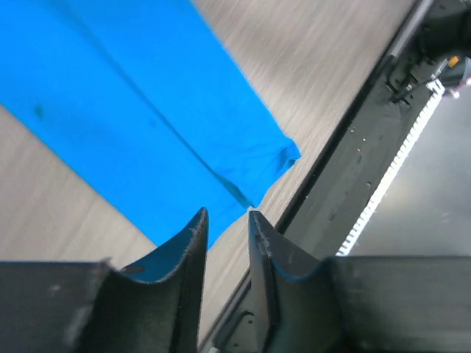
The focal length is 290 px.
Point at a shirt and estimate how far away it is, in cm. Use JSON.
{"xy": [125, 111], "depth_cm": 32.7}
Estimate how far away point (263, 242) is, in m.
0.10
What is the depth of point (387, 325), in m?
0.03
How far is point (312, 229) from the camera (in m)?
0.44
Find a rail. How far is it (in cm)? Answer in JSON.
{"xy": [368, 147], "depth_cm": 45.3}
